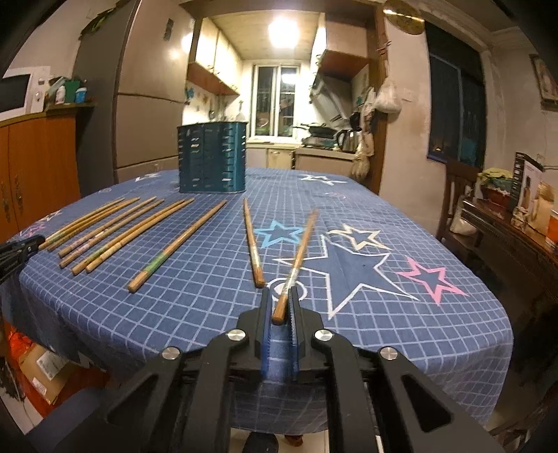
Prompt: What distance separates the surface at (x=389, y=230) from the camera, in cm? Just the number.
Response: 26.4

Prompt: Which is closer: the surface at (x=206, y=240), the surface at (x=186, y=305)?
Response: surface at (x=186, y=305)

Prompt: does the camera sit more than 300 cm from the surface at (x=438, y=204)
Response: No.

